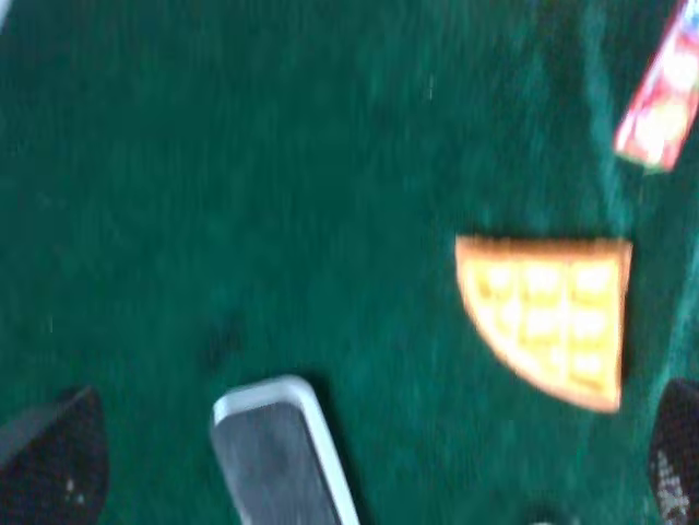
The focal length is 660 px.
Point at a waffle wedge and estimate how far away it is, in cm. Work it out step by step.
Pixel: (546, 316)
Endpoints: (541, 389), (543, 240)
Size in the image = sqrt((543 - 541)**2 + (389 - 240)**2) = 149 px
True size ~ 8.2 cm
Distance = focal length * true size / size in the image = 660 * 8.2 / 149 = 36.3 cm
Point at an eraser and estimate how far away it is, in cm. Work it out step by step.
Pixel: (279, 455)
Endpoints: (224, 479), (334, 444)
Size in the image = sqrt((334 - 224)**2 + (479 - 444)**2) = 115 px
True size ~ 6.5 cm
Distance = focal length * true size / size in the image = 660 * 6.5 / 115 = 37.3 cm
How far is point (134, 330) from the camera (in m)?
0.415
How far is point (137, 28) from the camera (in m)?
0.388
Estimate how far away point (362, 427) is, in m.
0.391
